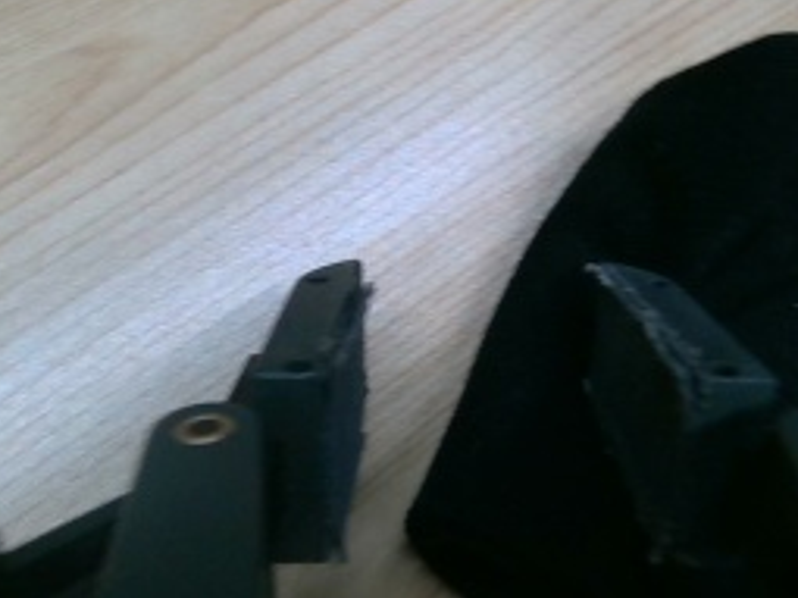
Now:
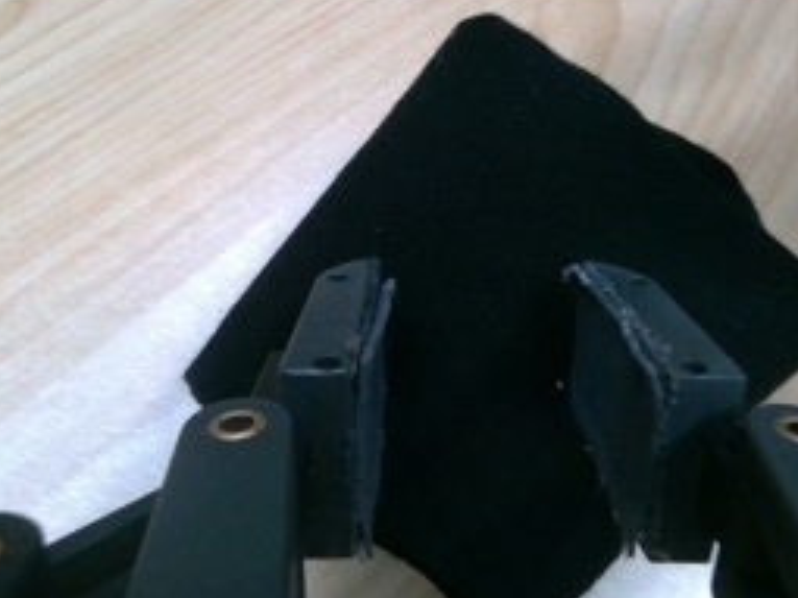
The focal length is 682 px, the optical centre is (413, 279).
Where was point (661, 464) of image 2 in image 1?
on the gripper
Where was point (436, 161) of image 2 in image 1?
moved
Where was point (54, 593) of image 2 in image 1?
on the gripper
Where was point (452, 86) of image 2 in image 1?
moved
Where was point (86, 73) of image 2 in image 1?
[399, 61]
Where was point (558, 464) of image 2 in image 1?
moved
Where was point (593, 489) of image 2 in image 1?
on the gripper
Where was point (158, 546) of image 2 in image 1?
on the gripper
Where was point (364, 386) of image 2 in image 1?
on the gripper
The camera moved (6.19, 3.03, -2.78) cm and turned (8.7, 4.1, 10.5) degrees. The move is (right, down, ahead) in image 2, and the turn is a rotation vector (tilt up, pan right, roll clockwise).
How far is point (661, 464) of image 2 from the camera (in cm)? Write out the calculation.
Same point in image 1: it moves with the camera, so can't triangulate
Estimated depth ≈ 7.4 cm
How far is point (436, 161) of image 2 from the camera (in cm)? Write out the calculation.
Same point in image 1: it moved, so can't triangulate
Estimated depth ≈ 11.4 cm
